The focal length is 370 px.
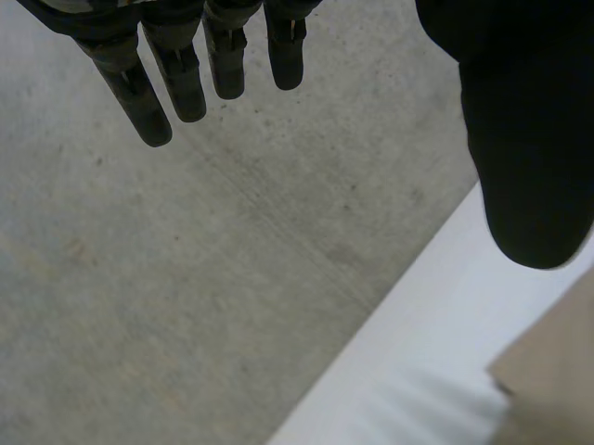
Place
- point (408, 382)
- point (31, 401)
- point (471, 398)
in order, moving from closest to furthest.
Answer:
point (471, 398) < point (408, 382) < point (31, 401)

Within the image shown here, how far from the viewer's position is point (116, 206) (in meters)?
0.562

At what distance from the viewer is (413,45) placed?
0.720 m

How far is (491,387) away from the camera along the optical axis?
0.284 metres

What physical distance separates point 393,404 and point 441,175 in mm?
454

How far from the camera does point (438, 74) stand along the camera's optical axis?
72.1cm

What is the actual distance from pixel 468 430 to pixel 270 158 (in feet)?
1.563

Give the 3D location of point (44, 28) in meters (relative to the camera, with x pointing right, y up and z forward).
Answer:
(-0.415, 0.324, 0.591)

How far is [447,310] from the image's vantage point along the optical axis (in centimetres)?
42.3

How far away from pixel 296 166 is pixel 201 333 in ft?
1.026

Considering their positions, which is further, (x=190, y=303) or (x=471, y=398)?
(x=190, y=303)

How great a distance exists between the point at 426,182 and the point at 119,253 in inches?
21.19

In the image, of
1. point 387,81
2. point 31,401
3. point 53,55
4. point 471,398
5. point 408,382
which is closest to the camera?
point 471,398

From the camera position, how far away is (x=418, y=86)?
706 millimetres

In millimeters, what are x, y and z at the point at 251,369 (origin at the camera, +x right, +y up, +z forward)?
(-71, -222, 559)

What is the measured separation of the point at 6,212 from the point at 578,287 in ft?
2.306

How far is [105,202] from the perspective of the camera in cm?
56.0

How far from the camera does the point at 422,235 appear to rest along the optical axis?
0.653 m

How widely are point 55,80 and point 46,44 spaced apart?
65 millimetres

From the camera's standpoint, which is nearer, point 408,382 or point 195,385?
point 408,382

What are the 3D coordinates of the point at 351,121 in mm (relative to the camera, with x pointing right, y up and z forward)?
(97, 190, 665)

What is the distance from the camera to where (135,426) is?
0.516 metres

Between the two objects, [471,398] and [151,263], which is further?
[151,263]
